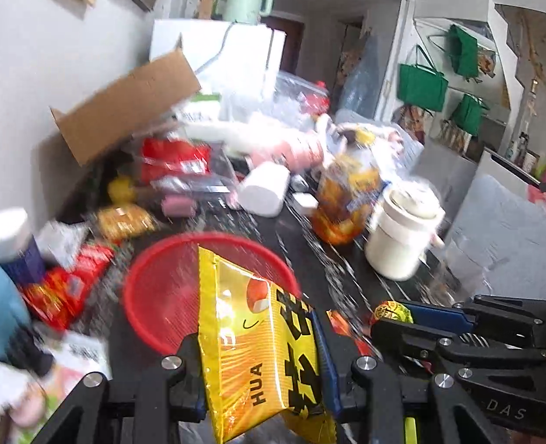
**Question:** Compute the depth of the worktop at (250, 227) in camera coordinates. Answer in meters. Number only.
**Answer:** 0.462

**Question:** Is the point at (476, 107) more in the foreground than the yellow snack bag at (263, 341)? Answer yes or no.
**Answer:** No.

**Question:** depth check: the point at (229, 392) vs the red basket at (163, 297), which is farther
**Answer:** red basket at (163, 297)

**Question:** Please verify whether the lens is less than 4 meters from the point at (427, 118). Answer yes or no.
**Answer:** Yes.

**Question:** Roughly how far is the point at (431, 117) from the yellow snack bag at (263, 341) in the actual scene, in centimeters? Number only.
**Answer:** 251.6

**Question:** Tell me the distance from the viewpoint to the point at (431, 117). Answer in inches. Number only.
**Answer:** 76.0

